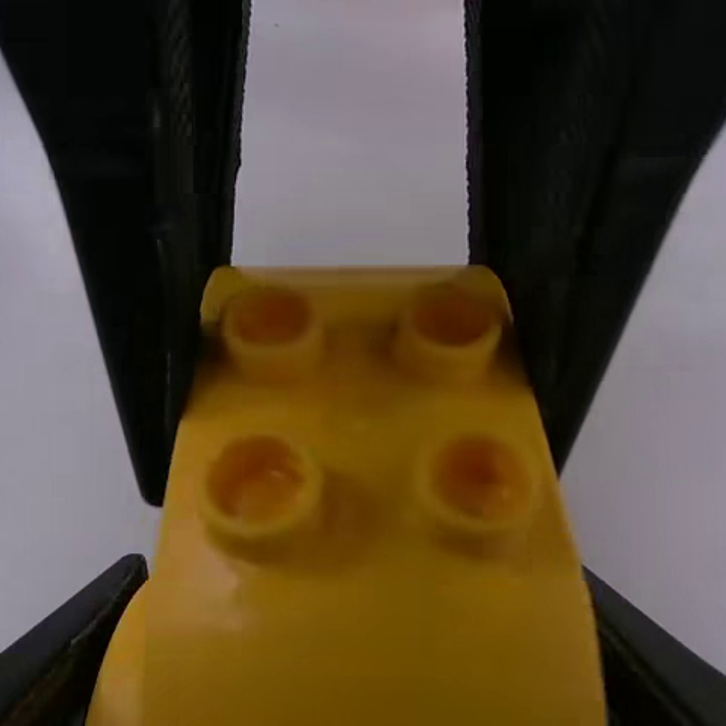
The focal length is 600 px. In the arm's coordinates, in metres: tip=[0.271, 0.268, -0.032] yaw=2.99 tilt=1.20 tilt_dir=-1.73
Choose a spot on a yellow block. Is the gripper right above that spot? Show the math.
Yellow block: at (366, 566)
Where the gripper would land: (345, 587)
Error right in the picture ~ 0.002 m
Error up in the picture ~ -0.018 m (measured in the arm's xy plane; from this camera angle, the point appears above the landing spot)
Picture right, in the arm's axes = (cos(yaw), sin(yaw)) = (cos(2.99), sin(2.99)) = (-0.989, 0.151)
Picture up, in the arm's axes = (-sin(yaw), cos(yaw)) = (-0.151, -0.989)
Move = error right * picture right + error up * picture up = 0.002 * (-0.989, 0.151) + (-0.018) * (-0.151, -0.989) = (0.001, 0.018) m
Goal = tip + move = (0.271, 0.268) + (0.001, 0.018) = (0.272, 0.286) m
Distance to move = sqrt(0.001**2 + 0.018**2) = 0.018 m
Lined up (within 0.02 m)? 0.018 < 0.02, so yes
